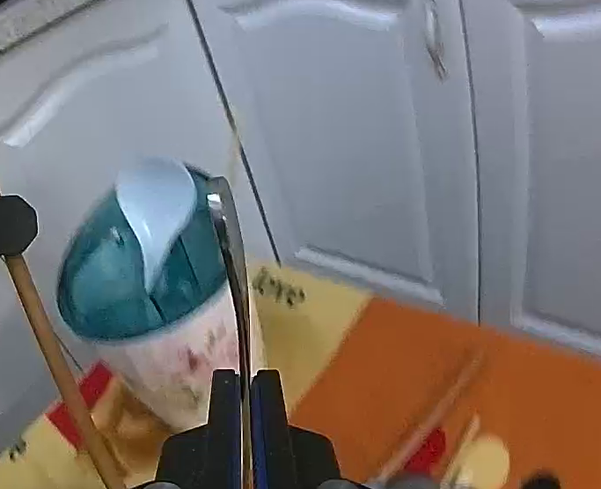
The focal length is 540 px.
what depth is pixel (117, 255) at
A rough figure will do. About 35 centimeters.
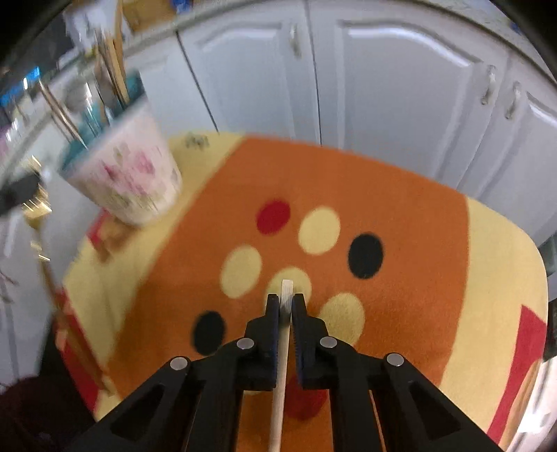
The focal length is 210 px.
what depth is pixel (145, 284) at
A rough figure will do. About 17 centimeters.
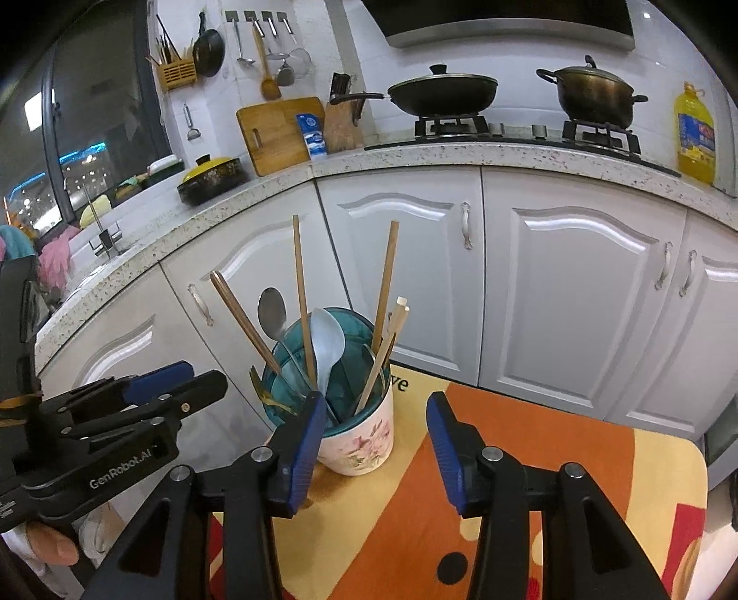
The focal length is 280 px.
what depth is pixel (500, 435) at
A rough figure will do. About 28 centimeters.
